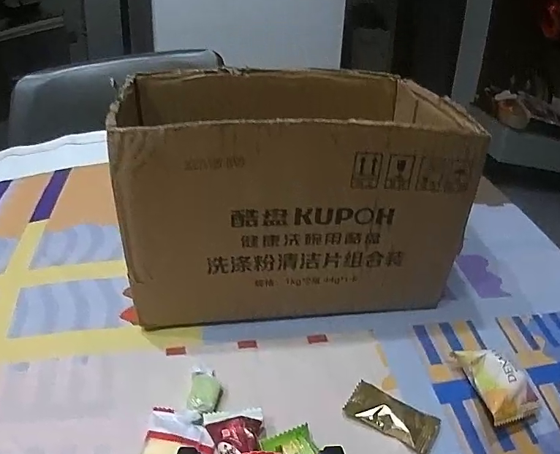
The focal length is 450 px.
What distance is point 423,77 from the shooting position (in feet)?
10.068

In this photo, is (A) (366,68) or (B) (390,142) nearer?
(B) (390,142)

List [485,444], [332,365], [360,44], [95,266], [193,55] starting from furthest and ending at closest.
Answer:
[360,44] → [193,55] → [95,266] → [332,365] → [485,444]

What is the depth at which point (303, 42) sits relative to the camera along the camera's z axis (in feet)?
4.586

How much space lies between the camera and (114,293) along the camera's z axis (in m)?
0.342

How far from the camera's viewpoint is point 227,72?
13.98 inches

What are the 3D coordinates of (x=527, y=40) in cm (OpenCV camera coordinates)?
(140.4, -118.2, 218.7)

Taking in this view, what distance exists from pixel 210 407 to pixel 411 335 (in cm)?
16.0

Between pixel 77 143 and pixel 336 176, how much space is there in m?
0.518

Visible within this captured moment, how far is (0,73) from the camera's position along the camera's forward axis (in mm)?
2802

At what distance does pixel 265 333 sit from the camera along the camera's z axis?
0.312m

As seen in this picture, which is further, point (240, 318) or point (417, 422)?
point (240, 318)

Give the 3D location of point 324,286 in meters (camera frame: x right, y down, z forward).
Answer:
(0.031, 0.040, 0.305)

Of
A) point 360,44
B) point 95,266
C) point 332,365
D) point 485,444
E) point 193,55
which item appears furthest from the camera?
point 360,44

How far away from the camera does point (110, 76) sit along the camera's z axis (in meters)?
0.691

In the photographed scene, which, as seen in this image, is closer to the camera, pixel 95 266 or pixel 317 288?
pixel 317 288

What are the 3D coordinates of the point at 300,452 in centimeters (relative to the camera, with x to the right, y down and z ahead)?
(1.2, 11.9, 21.8)

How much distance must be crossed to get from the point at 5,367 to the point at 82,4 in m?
1.519

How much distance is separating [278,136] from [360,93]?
0.173m

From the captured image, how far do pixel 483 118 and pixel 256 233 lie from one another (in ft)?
7.874

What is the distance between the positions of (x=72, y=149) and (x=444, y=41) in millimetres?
2767

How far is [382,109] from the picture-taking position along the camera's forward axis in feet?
1.272

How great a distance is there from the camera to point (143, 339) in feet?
0.989
